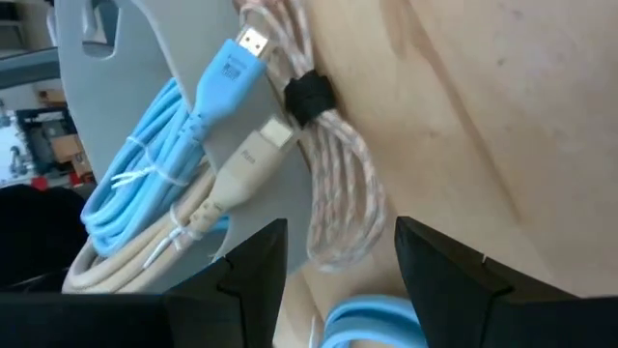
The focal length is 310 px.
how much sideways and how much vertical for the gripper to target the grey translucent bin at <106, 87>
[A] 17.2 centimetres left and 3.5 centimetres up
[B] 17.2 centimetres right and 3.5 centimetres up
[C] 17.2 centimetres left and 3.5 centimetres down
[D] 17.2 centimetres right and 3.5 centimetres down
[A] 17.2 centimetres left and 3.5 centimetres up
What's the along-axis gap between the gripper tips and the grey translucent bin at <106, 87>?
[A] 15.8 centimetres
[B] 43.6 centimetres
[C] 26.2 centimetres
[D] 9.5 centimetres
[A] 15.8 centimetres
